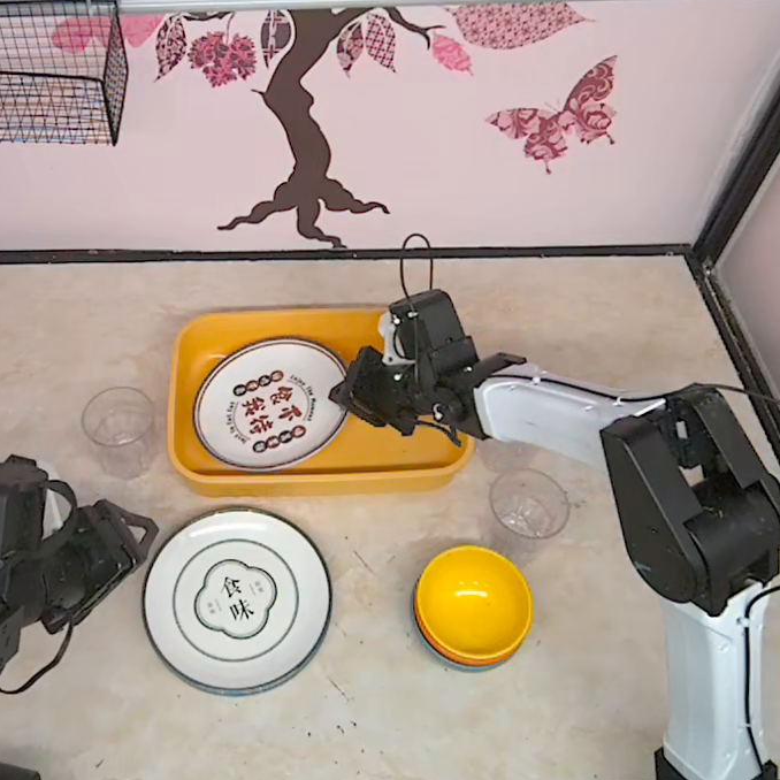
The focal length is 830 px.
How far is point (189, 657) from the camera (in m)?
0.85
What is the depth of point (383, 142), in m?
1.16
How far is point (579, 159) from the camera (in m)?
1.17
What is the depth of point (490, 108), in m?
1.11
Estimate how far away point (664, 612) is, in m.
0.61
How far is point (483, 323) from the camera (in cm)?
116.1
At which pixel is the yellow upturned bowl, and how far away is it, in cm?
(473, 608), 87.3 cm
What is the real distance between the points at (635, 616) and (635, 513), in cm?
39.6
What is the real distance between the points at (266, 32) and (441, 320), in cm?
44.1
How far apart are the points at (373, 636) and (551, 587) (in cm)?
20.5
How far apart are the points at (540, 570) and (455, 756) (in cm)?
22.4
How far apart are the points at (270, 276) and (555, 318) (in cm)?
40.6
